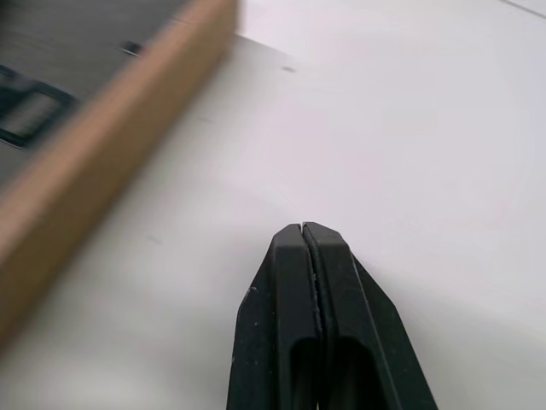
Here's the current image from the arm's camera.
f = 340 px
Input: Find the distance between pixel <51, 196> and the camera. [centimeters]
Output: 8.0 centimetres
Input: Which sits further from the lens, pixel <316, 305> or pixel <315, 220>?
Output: pixel <315, 220>
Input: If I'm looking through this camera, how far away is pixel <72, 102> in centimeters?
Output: 10.2 centimetres
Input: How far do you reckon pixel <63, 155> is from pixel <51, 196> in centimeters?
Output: 1.2 centimetres
